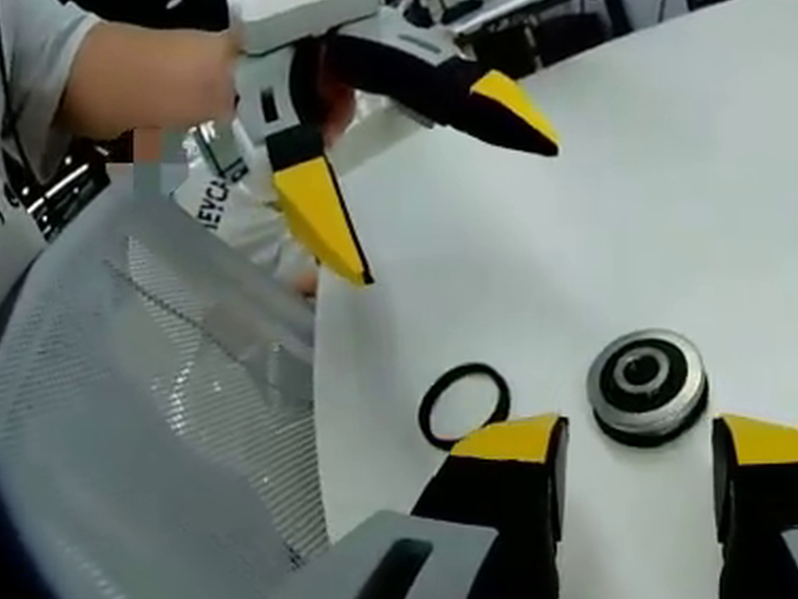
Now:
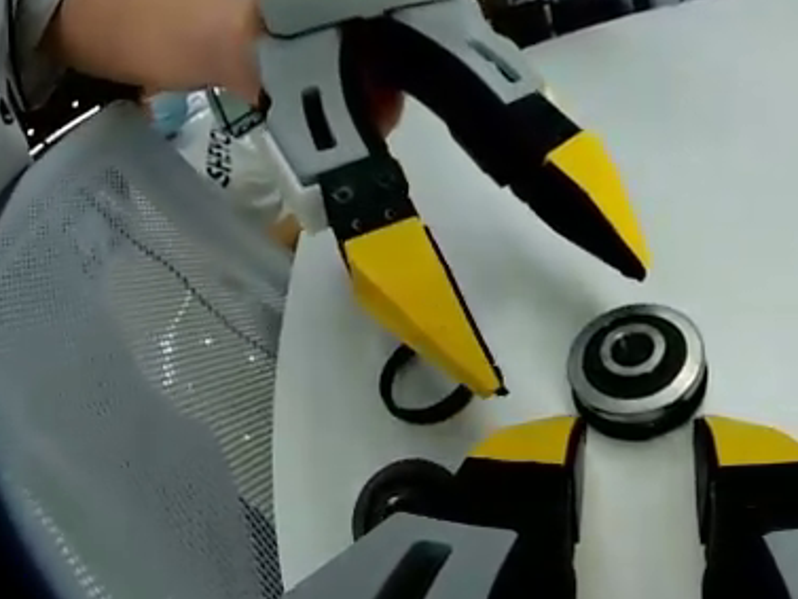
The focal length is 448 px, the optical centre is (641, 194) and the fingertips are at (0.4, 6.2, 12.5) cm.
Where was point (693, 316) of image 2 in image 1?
[690, 333]
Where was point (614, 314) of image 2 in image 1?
[624, 340]
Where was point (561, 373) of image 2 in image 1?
[582, 394]
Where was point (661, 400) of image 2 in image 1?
[668, 412]
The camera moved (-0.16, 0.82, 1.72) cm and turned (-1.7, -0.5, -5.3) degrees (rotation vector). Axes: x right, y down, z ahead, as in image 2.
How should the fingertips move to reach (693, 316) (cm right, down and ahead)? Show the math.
Match in image 1: (690, 333)
Lens distortion: too large to triangulate
Depth by eye ≈ 15.8 cm
Right of the camera = (x - centre x) · depth / focal length = (693 - 641) · 15.8 / 448 = 1.8 cm
Down from the camera = (y - centre y) · depth / focal length = (316 - 194) · 15.8 / 448 = 4.3 cm
From the fingertips = (right, down, depth) - fingertips = (1.8, 4.3, 15.8) - (0.4, 6.2, 12.5) = (1.4, -1.9, 3.3) cm
Would closing now pinch that exact spot? no
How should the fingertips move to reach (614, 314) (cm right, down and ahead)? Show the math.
Match in image 1: (624, 340)
Lens distortion: small
Without the rotation = (624, 340) rotated by (1.7, 0.5, 5.3) degrees = (615, 323)
Disparity in y = 323 - 314 = 9 px, too small to triangulate
Depth by eye ≈ 14.1 cm
Right of the camera = (x - centre x) · depth / focal length = (614 - 641) · 14.1 / 448 = -0.8 cm
Down from the camera = (y - centre y) · depth / focal length = (314 - 194) · 14.1 / 448 = 3.8 cm
From the fingertips = (right, down, depth) - fingertips = (-0.8, 3.8, 14.1) - (0.4, 6.2, 12.5) = (-1.2, -2.4, 1.6) cm
Would closing now pinch that exact spot? no
